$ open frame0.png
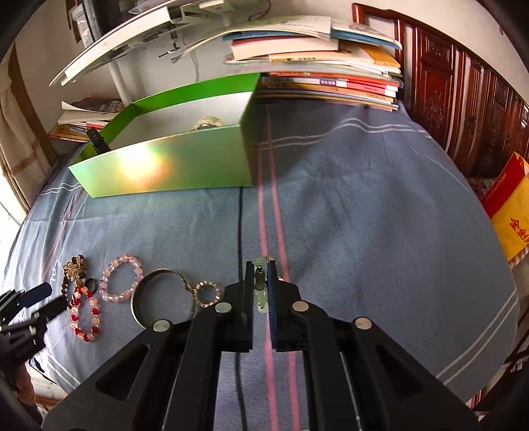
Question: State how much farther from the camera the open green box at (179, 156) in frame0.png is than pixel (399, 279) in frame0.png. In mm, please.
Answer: I'd say 50 mm.

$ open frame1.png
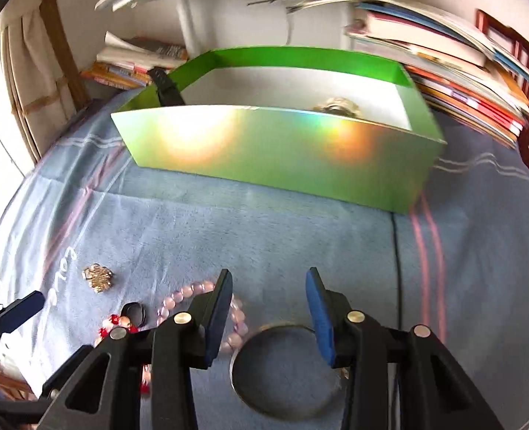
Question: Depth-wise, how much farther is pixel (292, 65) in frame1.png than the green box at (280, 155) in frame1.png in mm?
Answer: Roughly 112 mm.

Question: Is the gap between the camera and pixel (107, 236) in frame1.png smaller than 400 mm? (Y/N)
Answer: Y.

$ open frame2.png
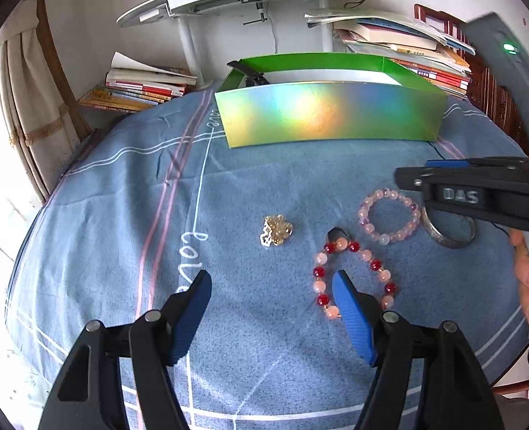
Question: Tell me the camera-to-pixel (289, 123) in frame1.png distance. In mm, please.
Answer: 128 mm.

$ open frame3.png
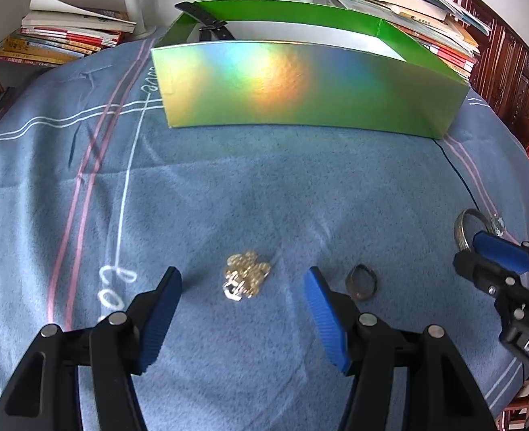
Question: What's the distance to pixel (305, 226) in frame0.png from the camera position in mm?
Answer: It's about 174 mm away.

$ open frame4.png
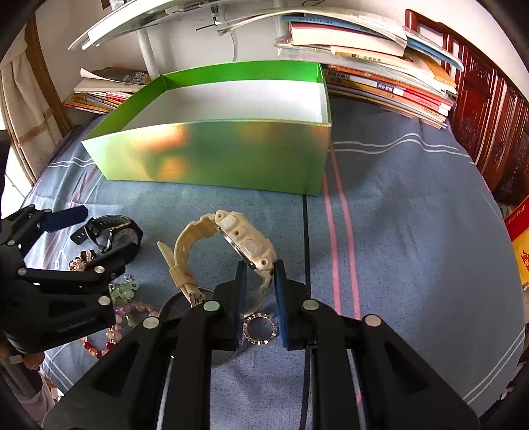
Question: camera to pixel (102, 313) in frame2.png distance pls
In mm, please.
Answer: 139 mm from the camera.

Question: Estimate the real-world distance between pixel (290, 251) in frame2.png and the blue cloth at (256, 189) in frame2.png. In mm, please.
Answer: They're about 72 mm apart.

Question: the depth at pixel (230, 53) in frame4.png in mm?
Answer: It's 407 mm away.

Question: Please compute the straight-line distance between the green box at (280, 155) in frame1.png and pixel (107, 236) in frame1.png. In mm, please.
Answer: They're about 170 mm apart.

